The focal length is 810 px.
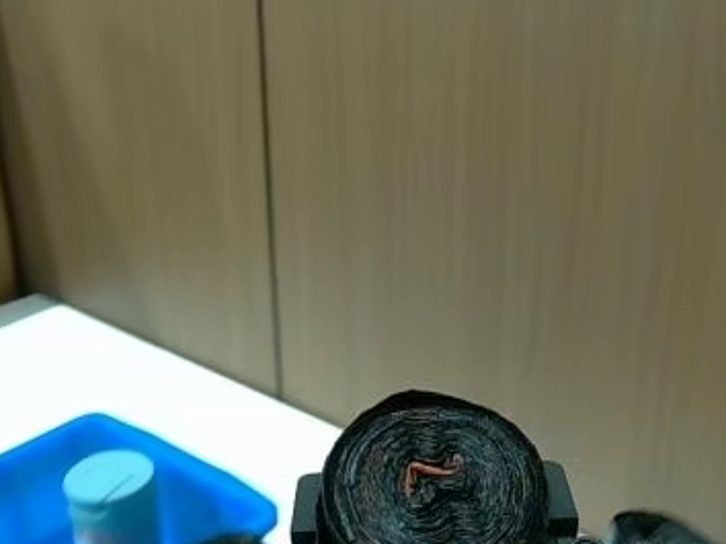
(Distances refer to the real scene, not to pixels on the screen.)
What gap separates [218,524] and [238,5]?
369 millimetres

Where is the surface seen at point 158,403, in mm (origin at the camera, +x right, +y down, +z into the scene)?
(-175, 113, 711)

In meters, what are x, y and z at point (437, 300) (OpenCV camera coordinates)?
(0.053, 0.020, 0.565)

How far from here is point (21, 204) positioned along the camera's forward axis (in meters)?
0.900

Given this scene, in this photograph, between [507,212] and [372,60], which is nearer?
[507,212]

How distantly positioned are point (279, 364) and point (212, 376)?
0.088 meters

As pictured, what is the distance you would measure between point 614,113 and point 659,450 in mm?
206

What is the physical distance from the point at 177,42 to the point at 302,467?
0.354 meters

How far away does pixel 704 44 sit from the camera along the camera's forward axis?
1.313 feet

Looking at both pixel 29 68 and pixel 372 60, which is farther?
pixel 29 68

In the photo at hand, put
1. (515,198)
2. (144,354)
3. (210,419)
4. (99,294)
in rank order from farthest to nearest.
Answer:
1. (99,294)
2. (144,354)
3. (210,419)
4. (515,198)

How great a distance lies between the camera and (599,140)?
1.485ft

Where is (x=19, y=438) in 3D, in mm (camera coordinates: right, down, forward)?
(-275, 133, 667)

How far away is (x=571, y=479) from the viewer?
1.758 feet

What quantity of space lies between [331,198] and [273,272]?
98 millimetres

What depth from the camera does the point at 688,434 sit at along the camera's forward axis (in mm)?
470

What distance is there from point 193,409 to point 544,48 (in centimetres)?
42.3

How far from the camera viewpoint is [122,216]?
0.785 m

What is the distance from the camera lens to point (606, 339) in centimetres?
48.7

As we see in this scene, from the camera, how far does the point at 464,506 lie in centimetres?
14.1

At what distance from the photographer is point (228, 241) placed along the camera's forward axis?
27.31 inches

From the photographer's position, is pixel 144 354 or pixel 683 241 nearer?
pixel 683 241

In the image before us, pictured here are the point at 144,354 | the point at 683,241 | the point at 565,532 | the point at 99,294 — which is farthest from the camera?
the point at 99,294
